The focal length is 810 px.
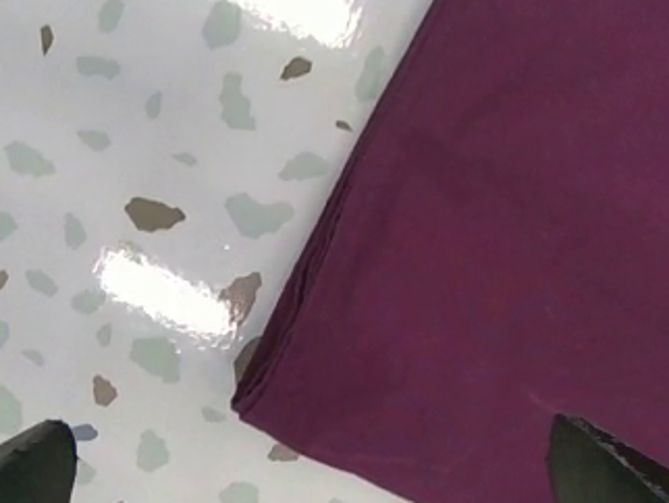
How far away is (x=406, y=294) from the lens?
271 mm

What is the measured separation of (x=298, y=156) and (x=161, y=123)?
4.6 centimetres

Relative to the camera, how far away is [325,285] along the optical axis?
0.26 metres

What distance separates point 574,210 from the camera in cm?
26.4

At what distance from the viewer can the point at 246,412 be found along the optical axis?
25.2cm

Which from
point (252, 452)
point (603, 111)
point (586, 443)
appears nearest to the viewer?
point (586, 443)

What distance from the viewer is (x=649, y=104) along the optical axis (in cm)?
25.7

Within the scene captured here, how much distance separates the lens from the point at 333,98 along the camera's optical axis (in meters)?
0.26

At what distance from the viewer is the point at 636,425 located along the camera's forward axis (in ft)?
0.90

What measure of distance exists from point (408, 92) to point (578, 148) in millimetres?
58

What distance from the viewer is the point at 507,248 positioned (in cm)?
26.7

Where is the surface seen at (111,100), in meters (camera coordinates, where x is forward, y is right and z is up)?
(0.266, -0.072, 0.048)

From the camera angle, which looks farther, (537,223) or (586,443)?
(537,223)

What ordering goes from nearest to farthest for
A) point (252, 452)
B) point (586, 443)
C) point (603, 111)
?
point (586, 443) → point (603, 111) → point (252, 452)

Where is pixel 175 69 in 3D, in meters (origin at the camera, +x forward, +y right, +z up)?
(0.264, -0.051, 0.058)

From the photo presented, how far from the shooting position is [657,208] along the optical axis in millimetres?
262

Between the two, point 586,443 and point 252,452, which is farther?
point 252,452

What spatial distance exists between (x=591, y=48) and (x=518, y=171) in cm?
4.4

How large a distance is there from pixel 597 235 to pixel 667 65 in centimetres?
5.8

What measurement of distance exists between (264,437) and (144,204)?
0.09 meters

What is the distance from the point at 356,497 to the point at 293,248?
0.09m

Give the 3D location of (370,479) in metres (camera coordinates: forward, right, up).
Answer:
(0.280, 0.013, -0.080)

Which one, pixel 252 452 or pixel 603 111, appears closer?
pixel 603 111
